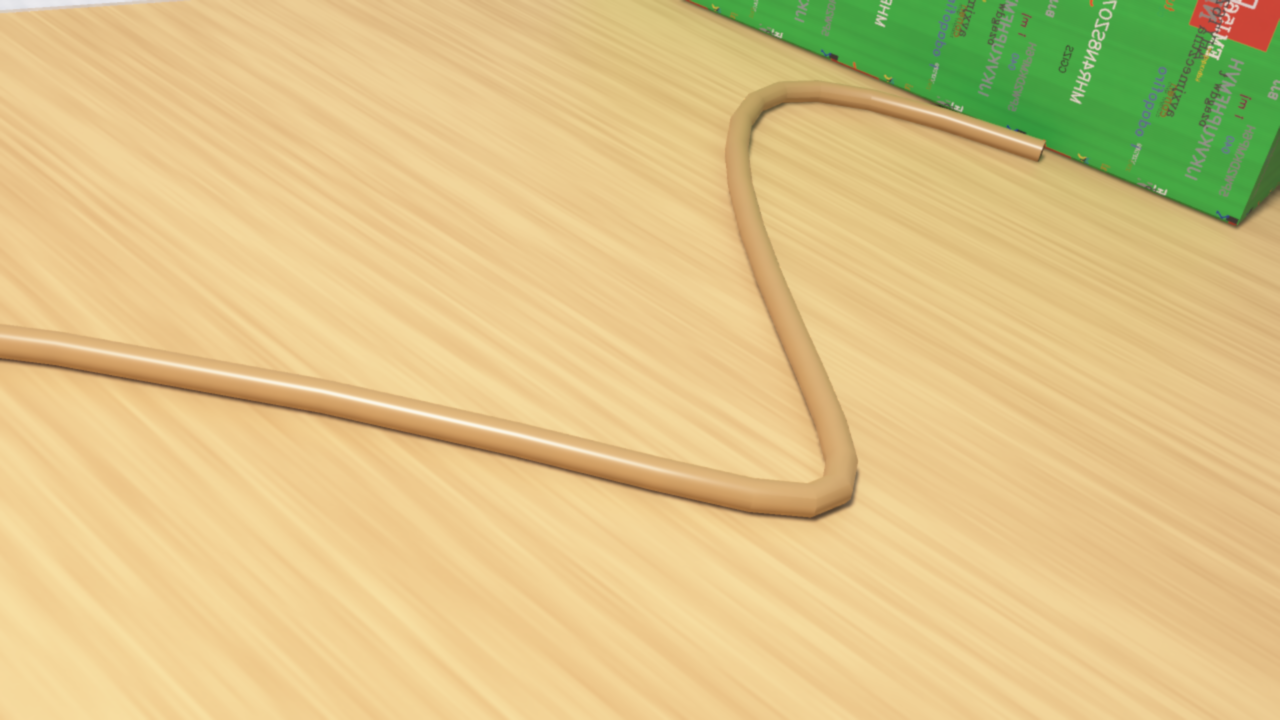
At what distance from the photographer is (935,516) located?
0.820ft

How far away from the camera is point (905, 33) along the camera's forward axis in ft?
1.314

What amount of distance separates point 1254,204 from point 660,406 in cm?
19.0

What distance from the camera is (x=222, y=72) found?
347mm

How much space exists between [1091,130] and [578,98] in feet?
0.418

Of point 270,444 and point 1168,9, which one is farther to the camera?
point 1168,9

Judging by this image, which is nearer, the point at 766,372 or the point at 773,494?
the point at 773,494

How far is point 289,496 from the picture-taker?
0.227m

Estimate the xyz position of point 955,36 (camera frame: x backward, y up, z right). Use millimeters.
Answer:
(-392, 83, 81)

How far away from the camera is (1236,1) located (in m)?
0.349

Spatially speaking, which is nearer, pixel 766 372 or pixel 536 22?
pixel 766 372

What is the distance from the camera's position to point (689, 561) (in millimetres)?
230

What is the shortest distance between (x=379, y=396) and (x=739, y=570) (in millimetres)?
63

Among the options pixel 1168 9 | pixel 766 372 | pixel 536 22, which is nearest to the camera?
pixel 766 372

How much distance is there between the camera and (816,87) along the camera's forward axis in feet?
1.273

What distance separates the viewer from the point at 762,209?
33.4 cm

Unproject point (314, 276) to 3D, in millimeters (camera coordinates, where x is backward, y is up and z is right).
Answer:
(-280, 15, -59)

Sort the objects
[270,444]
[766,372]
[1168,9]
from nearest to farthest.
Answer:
[270,444]
[766,372]
[1168,9]

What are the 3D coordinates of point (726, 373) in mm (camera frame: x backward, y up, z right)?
(-276, -2, 16)

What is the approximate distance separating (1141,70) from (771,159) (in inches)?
3.66

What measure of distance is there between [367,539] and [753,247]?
118mm

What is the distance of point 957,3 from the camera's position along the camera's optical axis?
389 millimetres

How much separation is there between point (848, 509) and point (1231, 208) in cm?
17.2
